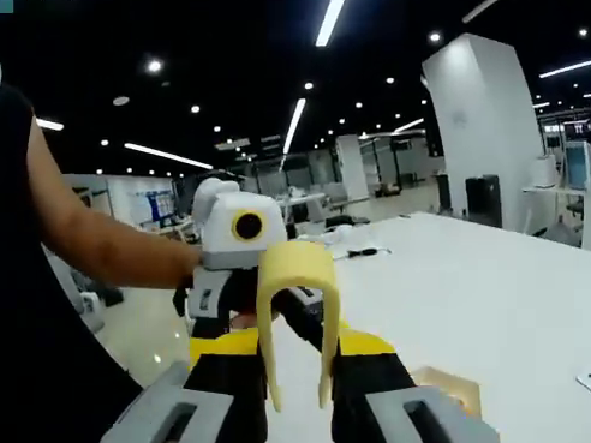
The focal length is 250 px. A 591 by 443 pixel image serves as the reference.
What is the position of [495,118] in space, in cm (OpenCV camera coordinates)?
(210.0, -108.6, 189.1)

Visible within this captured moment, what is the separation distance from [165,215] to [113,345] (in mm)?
4406

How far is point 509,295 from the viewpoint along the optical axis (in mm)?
490

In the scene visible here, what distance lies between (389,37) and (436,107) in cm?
114.2

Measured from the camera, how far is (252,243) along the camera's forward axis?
220mm

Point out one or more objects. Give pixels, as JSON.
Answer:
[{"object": "white table", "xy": [520, 297]}]

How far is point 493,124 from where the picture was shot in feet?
6.426

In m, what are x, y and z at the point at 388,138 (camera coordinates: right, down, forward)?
(2.151, -1.921, 5.393)

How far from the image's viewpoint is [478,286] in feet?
1.981

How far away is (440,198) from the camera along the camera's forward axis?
333.6 centimetres

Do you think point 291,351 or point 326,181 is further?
point 326,181

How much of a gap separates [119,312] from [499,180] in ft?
17.058

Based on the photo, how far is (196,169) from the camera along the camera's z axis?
590.1 cm

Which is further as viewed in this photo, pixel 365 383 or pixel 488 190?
pixel 488 190

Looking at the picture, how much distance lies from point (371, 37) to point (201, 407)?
3.405 meters

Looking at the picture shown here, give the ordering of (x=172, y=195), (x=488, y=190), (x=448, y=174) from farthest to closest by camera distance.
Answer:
(x=172, y=195), (x=448, y=174), (x=488, y=190)

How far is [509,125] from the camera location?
182.2cm

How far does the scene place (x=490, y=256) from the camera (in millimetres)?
752
